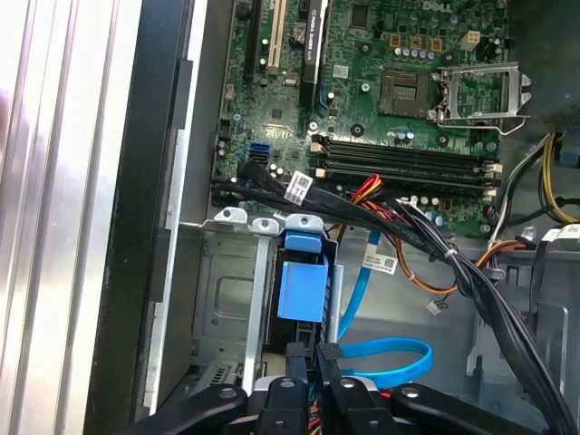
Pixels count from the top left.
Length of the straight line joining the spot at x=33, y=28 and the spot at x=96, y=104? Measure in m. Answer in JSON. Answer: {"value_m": 0.094}
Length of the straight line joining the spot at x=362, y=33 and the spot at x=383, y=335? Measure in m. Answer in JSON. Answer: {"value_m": 0.271}
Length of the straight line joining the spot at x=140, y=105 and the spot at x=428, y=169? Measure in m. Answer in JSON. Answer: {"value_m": 0.234}
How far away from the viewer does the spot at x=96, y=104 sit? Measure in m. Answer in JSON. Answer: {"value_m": 0.332}
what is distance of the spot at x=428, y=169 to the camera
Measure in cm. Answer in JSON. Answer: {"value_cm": 30.1}
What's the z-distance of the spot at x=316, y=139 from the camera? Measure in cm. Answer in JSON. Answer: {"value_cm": 29.7}
